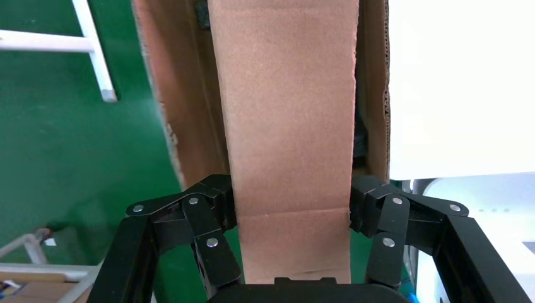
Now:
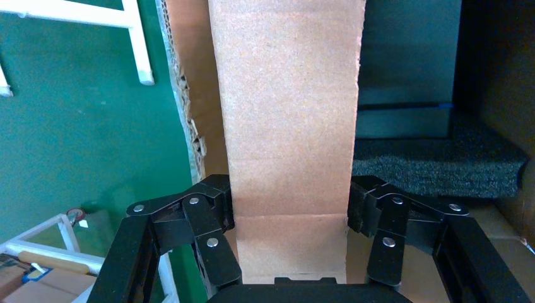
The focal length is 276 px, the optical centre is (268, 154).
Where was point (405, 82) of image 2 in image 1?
hidden
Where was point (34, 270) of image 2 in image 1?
[8, 287]
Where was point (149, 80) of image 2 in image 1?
[112, 98]
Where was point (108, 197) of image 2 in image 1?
[75, 214]
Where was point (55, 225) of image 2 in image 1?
[22, 245]
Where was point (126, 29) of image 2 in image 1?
[86, 54]
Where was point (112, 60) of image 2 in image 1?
[73, 82]
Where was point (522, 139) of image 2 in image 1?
[363, 123]
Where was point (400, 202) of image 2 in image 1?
on the gripper
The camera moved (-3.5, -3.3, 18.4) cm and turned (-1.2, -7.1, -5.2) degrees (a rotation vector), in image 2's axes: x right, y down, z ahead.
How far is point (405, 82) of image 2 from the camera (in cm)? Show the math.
Same point in image 1: hidden, so can't triangulate
Depth by eye: about 35.5 cm
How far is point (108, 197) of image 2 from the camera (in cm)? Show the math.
Same point in image 1: (75, 214)
Lens distortion: small
Without the rotation = (75, 214) rotated by (1.2, 7.1, 5.2) degrees = (119, 189)
Parallax in x = 119 - 108 = 11 px
Pixels from centre = 119 - 268 = -149 px
Depth = (focal length * move right - pixels from centre * move ahead) / parallax = (276 * (-3.5) - (-149) * 18.4) / 11 = (-966 - (-2741.6)) / 11 = 1775.6 / 11 = 161.4 cm
